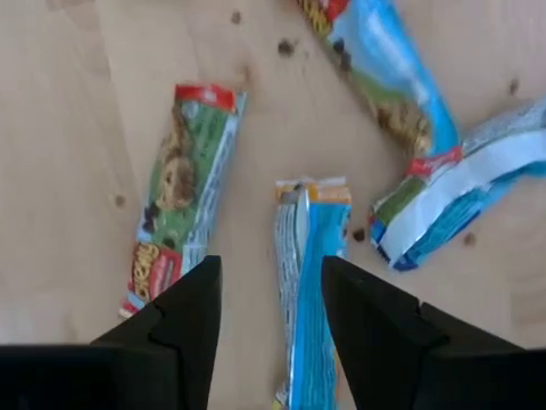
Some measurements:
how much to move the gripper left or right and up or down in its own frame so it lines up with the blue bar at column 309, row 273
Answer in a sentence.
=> The gripper should go 2.5 centimeters to the right and 3.7 centimeters down.
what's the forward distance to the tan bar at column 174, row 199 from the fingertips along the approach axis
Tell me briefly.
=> The tan bar at column 174, row 199 is 8.1 centimeters ahead.
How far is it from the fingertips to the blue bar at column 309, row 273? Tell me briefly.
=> I estimate 7.4 centimeters.
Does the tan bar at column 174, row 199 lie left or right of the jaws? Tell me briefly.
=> Easy: left.
